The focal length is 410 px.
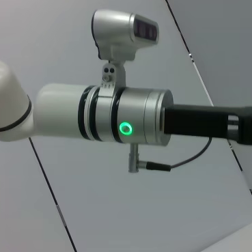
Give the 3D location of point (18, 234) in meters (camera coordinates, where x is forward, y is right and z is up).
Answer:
(0.817, -0.205, -0.208)

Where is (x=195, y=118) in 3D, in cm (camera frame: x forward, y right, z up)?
(37.7, 6.3, 0.7)

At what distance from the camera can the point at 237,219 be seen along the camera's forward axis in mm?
900

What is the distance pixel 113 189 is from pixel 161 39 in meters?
0.356

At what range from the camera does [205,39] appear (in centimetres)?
87.8

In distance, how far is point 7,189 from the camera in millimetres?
827

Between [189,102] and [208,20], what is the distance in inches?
7.39

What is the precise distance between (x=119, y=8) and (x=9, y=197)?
469 millimetres

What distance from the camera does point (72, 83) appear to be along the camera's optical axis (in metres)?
0.887

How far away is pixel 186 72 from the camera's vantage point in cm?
93.9

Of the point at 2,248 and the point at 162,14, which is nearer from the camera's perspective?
the point at 2,248

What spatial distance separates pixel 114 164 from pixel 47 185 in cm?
14.0

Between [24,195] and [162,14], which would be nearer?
[24,195]

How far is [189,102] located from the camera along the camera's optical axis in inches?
36.51

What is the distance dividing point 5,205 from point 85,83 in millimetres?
291

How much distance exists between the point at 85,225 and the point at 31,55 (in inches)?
14.40

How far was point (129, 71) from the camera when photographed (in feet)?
2.997

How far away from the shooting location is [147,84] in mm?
916

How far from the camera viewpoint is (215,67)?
2.884 ft

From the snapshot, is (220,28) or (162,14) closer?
(220,28)

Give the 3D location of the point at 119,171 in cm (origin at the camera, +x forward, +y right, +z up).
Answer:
(87.3, -1.3, -9.5)
